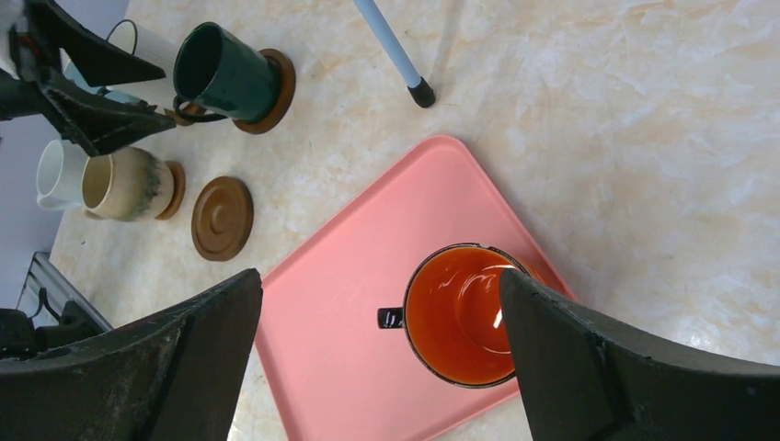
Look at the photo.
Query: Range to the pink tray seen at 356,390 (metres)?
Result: Roughly 0.38 metres.
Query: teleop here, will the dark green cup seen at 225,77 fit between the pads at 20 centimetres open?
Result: Yes.
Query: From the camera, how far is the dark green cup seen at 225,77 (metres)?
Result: Roughly 0.42 metres.
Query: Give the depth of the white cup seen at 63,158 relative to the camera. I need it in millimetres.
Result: Roughly 564 millimetres.
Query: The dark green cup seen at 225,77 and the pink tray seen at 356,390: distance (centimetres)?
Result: Roughly 35 centimetres.
